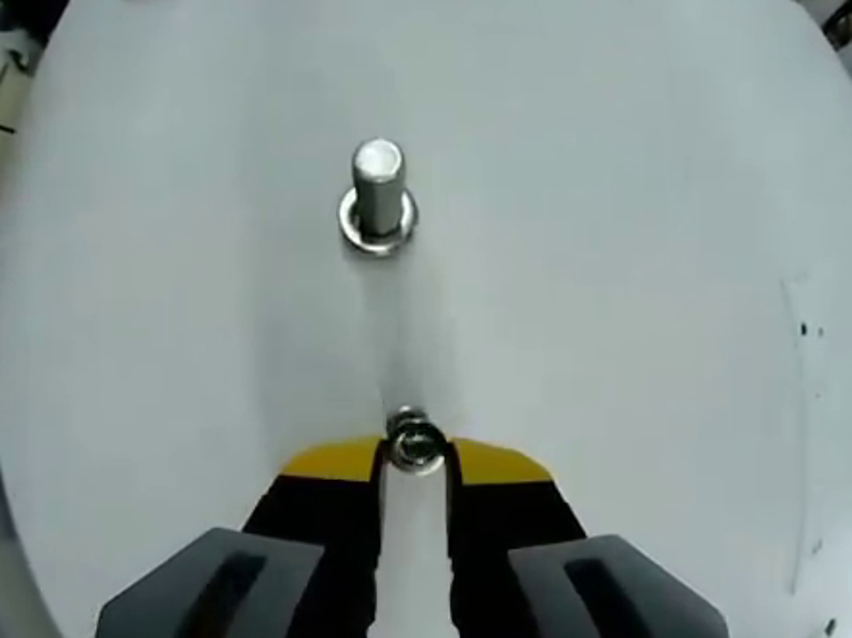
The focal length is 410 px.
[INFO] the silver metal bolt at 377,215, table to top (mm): 66
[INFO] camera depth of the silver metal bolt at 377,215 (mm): 157
